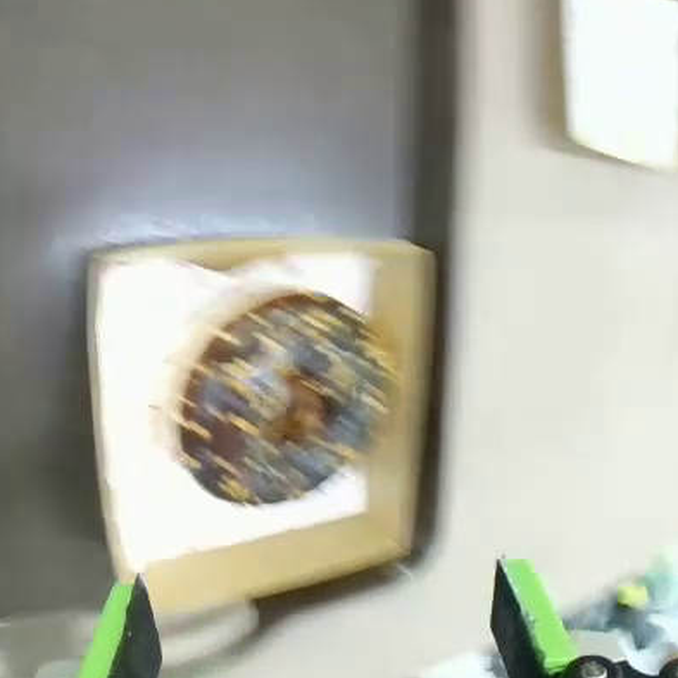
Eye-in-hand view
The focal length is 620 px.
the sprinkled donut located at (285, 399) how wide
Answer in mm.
91
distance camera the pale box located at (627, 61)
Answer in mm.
333
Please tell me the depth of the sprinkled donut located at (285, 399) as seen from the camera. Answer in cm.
24.1
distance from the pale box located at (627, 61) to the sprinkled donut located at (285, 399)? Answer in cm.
30.9
